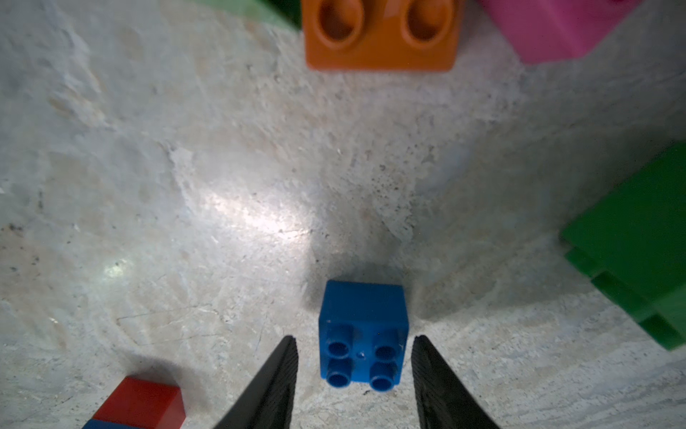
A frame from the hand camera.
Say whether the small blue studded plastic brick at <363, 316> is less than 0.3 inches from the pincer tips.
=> No
